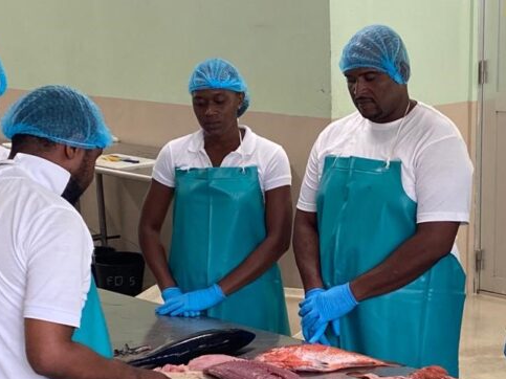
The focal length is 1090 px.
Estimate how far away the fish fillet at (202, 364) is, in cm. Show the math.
Edges: (155, 369), (239, 358)
Actual size ≈ 24.6 cm
Size in pixels = √((239 − 155)² + (369 − 358)²) = 85 px
Depth = focal length × actual size ÷ size in pixels = 1090 × 24.6 ÷ 85 = 315.5 cm
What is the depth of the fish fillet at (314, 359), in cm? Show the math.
Edges: (255, 358), (388, 363)
Actual size ≈ 38.7 cm
Size in pixels = √((388 − 255)² + (363 − 358)²) = 133 px
Depth = focal length × actual size ÷ size in pixels = 1090 × 38.7 ÷ 133 = 317.2 cm
